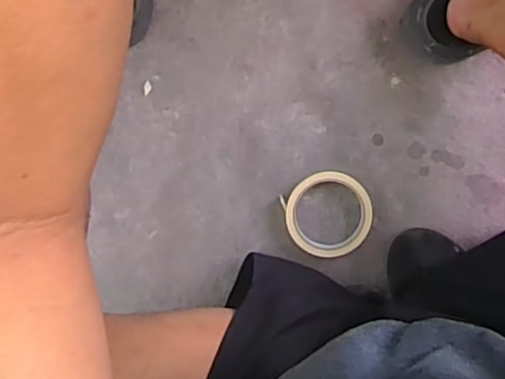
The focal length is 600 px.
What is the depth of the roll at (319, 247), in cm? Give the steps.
Edge pixels: (282, 210), (373, 210)
Physical span ≈ 10.3 cm
Span in pixels = 373 − 282 = 91 px
Distance = focal length × physical span / span in pixels = 600 × 10.3 / 91 = 67.9 cm
